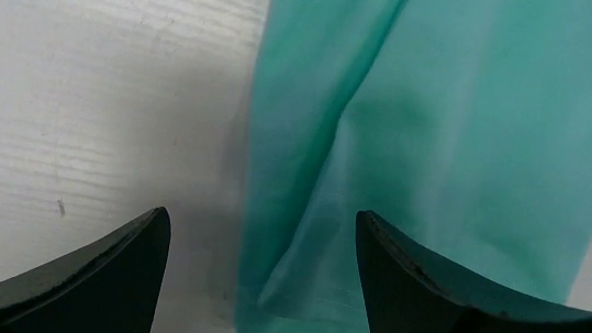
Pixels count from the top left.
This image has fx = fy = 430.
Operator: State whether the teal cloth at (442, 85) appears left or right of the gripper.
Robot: right
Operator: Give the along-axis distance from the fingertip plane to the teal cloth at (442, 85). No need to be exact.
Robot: 2 inches
